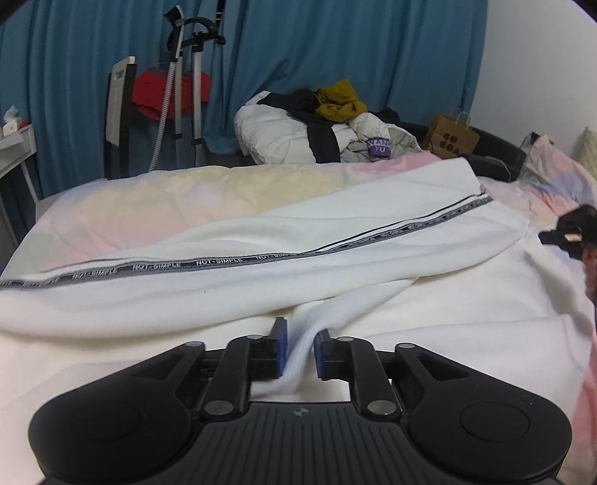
(1) How far does the spot at pixel (147, 217) lie from the point of view of this shot?
Solution: 0.323 m, roughly.
(2) Depth estimate for the brown paper bag near (451, 138), please.
Solution: Approximately 1.431 m.
(3) How far do you reckon the metal tripod near (197, 93) is from the brown paper bag near (451, 138)?
Solution: Somewhere around 1.465 m.
(4) For this image, determine the depth of the metal tripod near (197, 93).
Solution: I'd estimate 1.049 m.
(5) Say the depth of the pastel bedcover near (149, 201).
Solution: Around 0.350 m.
